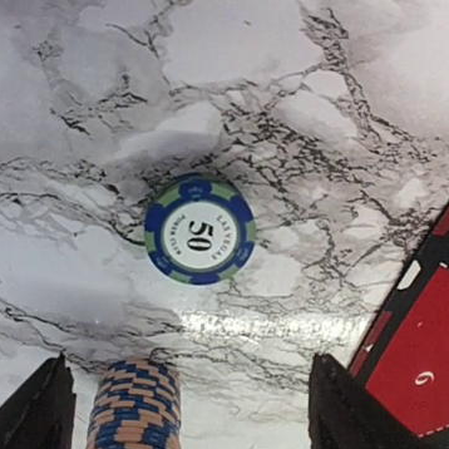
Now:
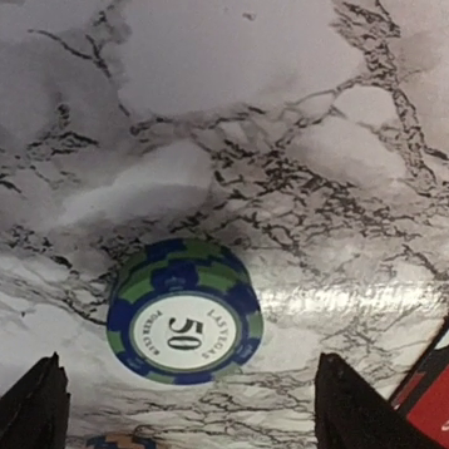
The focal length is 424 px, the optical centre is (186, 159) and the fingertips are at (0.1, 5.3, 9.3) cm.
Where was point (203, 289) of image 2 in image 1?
[214, 197]
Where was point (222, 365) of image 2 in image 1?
[226, 266]
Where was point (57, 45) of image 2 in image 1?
[124, 35]
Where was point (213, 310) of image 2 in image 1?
[221, 215]
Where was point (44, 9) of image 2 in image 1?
[118, 11]
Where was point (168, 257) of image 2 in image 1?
[190, 178]
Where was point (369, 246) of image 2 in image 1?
[334, 189]
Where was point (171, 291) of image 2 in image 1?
[192, 198]
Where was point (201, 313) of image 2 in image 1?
[213, 218]
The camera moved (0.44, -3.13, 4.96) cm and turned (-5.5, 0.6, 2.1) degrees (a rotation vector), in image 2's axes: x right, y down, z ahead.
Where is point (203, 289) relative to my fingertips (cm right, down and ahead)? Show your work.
In image 1: (214, 197)
Lens distortion: small
With the camera's turn undone = (214, 197) rotated by (5.5, -0.6, -2.1) degrees = (210, 155)
Disparity in y = 155 − 289 = -134 px
Pixels from centre = 155 − 159 = -4 px
Depth = (focal length × move down − pixels from centre × move ahead) ÷ disparity = (424 × (-3.13) − (-4) × 4.96) ÷ (-134) = (-1327.12 − (-19.84)) ÷ (-134) = -1307.28 ÷ (-134) = 9.8 cm
Right of the camera = (x − centre x) × depth ÷ focal length = (203 − 186) × 9.8 ÷ 424 = 0.4 cm
Down from the camera = (y − centre y) × depth ÷ focal length = (289 − 159) × 9.8 ÷ 424 = 3.0 cm
Offset = (right, down, depth) − fingertips = (0.4, 3.0, 9.8) − (0.1, 5.3, 9.3) = (0.3, -2.3, 0.5) cm
Is that point where the fingertips would close? no
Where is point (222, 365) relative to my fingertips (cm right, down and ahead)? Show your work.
In image 1: (226, 266)
Lens distortion: too large to triangulate
Depth by eye ≈ 10.4 cm
Right of the camera ≈ 1.0 cm
Down from the camera ≈ 5.5 cm
Offset = (right, down, depth) − fingertips = (1.0, 5.5, 10.4) − (0.1, 5.3, 9.3) = (0.9, 0.2, 1.1) cm
Is that point where the fingertips would close? maybe
